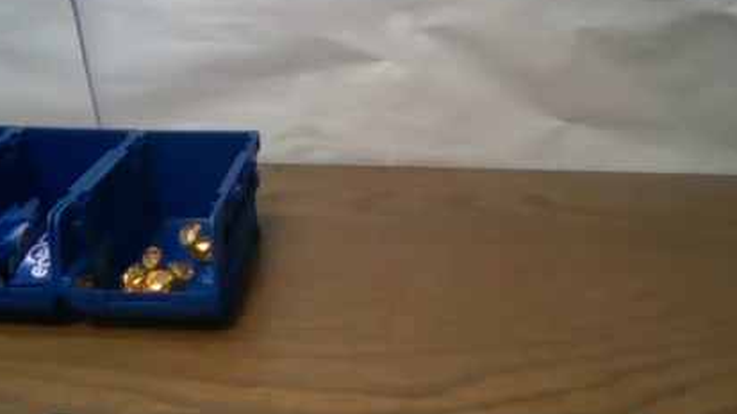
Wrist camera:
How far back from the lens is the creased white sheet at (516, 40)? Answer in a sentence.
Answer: That's 550 mm.
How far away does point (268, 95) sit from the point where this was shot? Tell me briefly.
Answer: Approximately 578 mm.
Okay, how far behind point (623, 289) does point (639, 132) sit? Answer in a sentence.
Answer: My estimate is 159 mm.
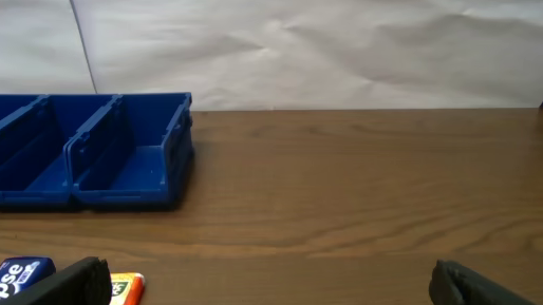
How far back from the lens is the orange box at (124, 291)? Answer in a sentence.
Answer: That's 270 mm.
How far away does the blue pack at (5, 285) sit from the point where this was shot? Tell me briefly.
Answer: Approximately 265 mm.
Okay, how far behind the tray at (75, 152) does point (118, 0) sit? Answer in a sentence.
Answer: My estimate is 169 mm.
